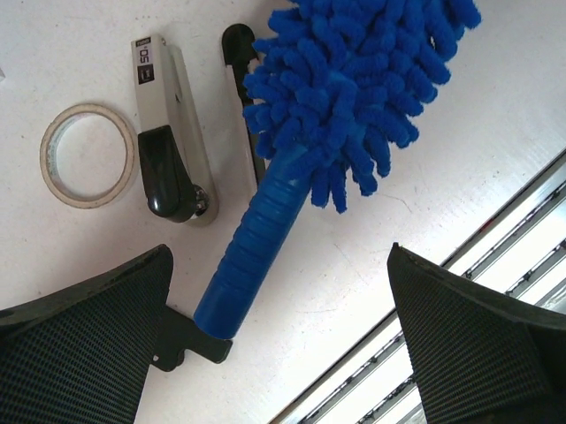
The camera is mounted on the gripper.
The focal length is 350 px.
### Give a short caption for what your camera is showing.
Gripper above a tabletop of household and office items

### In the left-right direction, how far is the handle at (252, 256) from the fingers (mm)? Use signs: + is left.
12

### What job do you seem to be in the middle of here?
Possibly picking up or sorting tabletop items

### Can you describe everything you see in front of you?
A pale tabletop holds a fuzzy blue duster, a stapler, a roll of tape and some dark items that are partly hidden. Two dark, ridged gripper fingers reach in from the lower corners. Metal rails run diagonally along the right side.

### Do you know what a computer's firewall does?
It filters network traffic, blocking connections that its rules don't allow.

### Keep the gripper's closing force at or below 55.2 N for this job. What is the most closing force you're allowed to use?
I may use up to 55.2 N of closing force.

